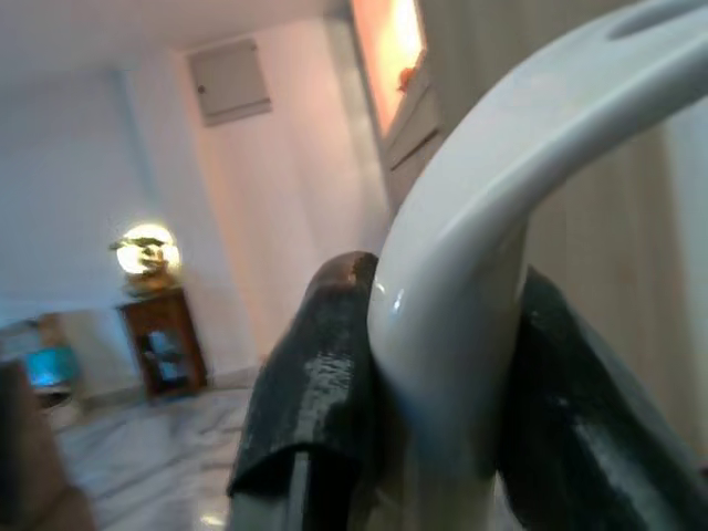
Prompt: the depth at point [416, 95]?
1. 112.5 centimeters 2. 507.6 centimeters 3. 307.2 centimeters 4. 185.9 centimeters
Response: 1

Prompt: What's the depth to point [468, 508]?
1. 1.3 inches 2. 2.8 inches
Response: 2

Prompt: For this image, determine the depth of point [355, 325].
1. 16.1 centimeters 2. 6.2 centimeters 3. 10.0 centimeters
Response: 2

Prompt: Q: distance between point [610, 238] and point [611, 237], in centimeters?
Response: 0.3 centimeters

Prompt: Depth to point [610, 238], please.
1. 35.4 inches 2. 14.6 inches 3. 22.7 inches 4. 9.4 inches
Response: 1

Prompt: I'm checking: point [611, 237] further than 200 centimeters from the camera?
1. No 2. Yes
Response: 1

